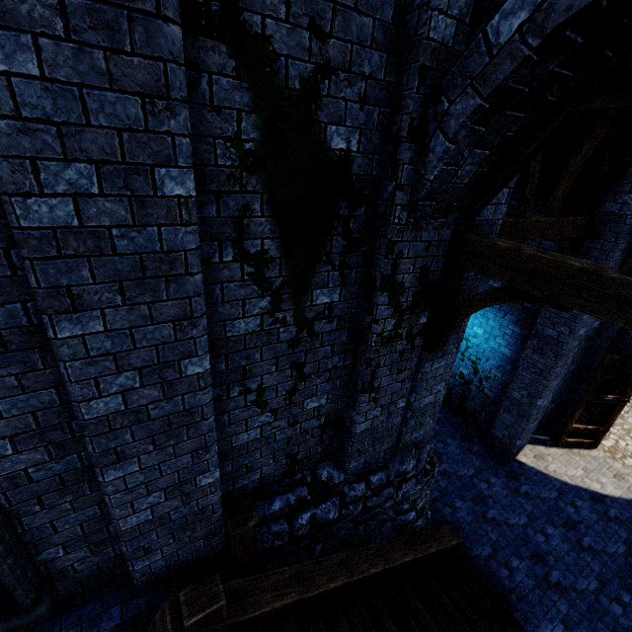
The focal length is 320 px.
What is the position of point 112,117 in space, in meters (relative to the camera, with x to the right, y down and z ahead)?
(-1.17, -1.14, 1.81)

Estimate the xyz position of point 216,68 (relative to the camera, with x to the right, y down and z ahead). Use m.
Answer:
(-0.69, -1.72, 2.19)

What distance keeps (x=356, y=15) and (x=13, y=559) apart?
5422 mm

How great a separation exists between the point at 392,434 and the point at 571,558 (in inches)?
243

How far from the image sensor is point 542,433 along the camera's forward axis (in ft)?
34.8

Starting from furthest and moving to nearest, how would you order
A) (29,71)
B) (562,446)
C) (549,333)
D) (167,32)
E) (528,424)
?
(562,446) > (528,424) > (549,333) > (167,32) > (29,71)

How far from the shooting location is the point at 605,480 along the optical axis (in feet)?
29.9

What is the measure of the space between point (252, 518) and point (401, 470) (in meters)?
2.69

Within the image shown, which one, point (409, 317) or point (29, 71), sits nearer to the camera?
point (29, 71)

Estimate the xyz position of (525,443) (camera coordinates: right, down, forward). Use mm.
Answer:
(6288, 3832, 9469)

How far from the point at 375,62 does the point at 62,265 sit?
291cm

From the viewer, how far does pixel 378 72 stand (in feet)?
9.09

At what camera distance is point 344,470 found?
4969 millimetres

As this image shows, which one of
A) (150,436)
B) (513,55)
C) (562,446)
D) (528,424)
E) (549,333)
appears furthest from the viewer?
(562,446)

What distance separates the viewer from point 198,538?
149 inches

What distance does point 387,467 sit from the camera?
533cm

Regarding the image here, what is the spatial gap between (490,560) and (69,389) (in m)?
8.81

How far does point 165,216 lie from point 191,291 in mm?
583

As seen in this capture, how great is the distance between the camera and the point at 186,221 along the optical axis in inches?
88.3

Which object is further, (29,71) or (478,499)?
(478,499)

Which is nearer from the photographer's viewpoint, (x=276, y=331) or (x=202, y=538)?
(x=276, y=331)

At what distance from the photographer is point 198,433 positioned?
3.11 m

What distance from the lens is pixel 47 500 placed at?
293 centimetres
